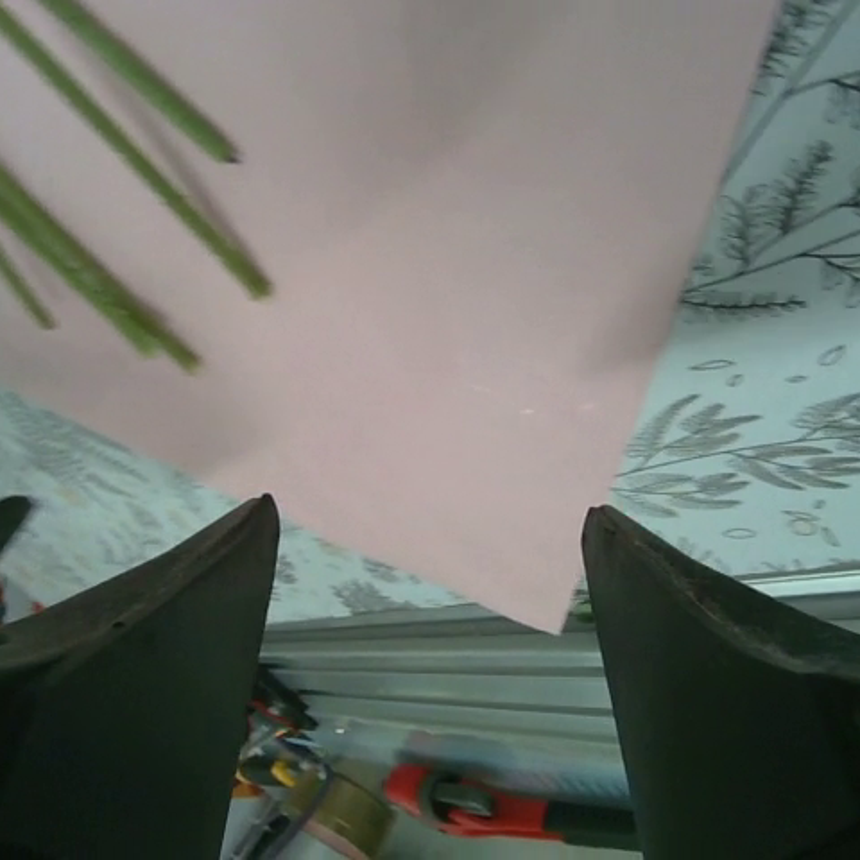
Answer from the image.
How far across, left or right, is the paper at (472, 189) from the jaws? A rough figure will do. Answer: right 1 cm
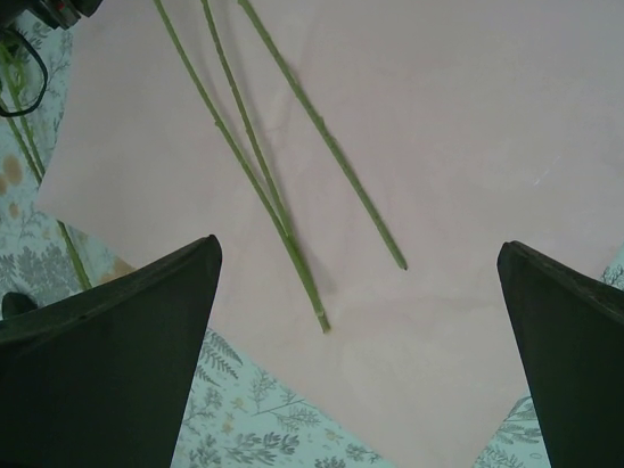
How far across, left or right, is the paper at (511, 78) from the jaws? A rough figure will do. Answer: right 10 cm
